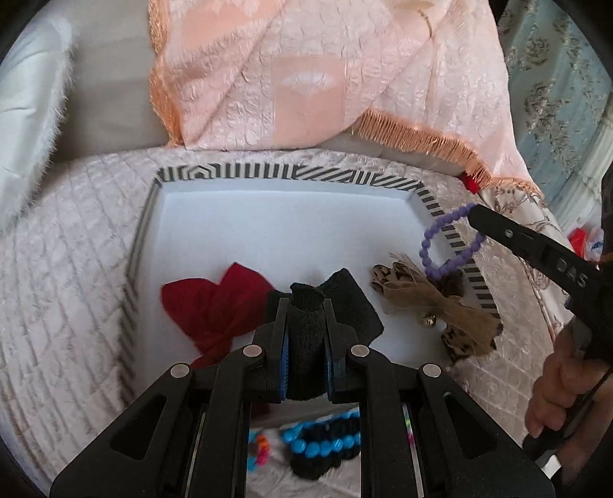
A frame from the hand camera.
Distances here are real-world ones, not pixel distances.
From point (170, 338) to point (258, 133) it is 28 centimetres.
The estimated distance from point (169, 345) to point (421, 235) is 30 centimetres.
Point (169, 345) is at a depth of 14 centimetres.
The direct distance between point (336, 87) and point (416, 269) works out to 26 centimetres.
